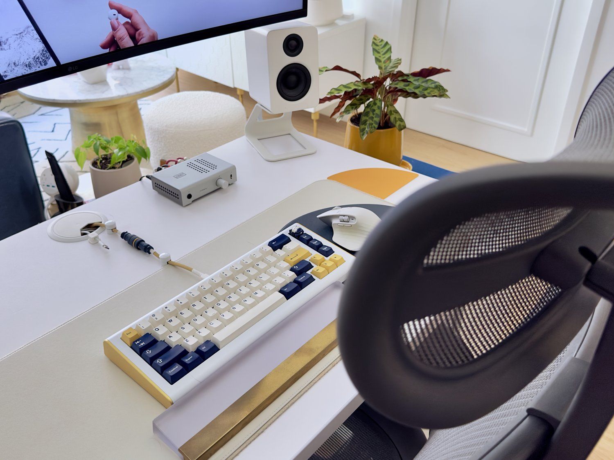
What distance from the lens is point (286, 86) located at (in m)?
1.07

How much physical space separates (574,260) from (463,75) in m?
2.52

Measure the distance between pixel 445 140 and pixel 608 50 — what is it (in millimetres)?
856

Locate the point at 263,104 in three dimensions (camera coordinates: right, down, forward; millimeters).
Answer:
(-92, -267, 1087)

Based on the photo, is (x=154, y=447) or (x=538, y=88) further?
(x=538, y=88)

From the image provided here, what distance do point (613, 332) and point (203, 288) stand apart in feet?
1.58

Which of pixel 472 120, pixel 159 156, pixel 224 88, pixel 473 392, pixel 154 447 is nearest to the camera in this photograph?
pixel 473 392

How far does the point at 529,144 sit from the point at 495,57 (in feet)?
1.47

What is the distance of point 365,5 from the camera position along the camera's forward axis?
2.64m

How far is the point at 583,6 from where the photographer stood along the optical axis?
2.13 meters

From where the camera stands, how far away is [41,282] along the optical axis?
740mm

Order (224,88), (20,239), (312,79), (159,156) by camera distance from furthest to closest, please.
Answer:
(224,88), (159,156), (312,79), (20,239)

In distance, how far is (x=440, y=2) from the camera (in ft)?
8.17

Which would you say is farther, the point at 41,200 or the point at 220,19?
the point at 41,200

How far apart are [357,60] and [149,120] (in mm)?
1205

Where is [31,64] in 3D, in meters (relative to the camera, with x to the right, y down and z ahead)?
(-0.41, -0.24, 0.75)

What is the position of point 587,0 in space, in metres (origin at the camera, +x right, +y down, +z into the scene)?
(1.13, -0.92, 2.11)

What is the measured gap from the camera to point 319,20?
249 cm

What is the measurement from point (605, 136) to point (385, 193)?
29.6 inches

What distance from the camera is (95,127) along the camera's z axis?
2.38 m

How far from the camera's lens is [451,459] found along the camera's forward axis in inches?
15.7

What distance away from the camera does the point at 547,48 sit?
88.8 inches

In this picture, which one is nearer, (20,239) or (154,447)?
(154,447)
